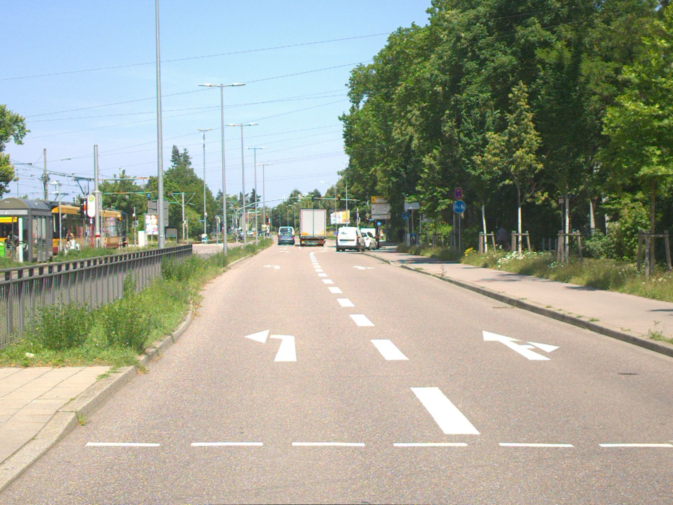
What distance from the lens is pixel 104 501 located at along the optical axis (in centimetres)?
795

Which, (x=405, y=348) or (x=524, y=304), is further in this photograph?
(x=524, y=304)

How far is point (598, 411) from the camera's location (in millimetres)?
11899

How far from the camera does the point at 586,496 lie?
8.16m

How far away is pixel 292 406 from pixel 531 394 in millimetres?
2399

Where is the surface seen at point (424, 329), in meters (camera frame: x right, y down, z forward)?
(1.32, 1.15, 21.67)

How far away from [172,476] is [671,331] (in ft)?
38.8

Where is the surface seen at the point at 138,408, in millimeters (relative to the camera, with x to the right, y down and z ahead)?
(-1661, 1297, 12050)

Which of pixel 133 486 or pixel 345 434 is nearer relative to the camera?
pixel 133 486

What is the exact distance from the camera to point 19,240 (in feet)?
227

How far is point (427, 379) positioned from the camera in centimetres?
1445

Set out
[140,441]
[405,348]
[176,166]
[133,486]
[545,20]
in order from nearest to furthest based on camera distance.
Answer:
[133,486]
[140,441]
[405,348]
[176,166]
[545,20]

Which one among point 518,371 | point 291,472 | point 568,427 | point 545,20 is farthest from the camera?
point 545,20

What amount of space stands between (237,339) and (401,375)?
16.9ft

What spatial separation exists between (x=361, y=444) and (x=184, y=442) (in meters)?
1.24

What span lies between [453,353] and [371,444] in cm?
757

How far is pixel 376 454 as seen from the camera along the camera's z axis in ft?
32.0

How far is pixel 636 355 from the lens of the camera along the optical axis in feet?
57.2

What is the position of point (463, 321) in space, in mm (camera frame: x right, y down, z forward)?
(2094, 1131, 23826)

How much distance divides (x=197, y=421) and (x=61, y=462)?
214 cm

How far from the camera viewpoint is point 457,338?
65.3 ft

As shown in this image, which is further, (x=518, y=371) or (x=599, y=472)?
(x=518, y=371)

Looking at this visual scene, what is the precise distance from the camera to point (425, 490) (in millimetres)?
8424
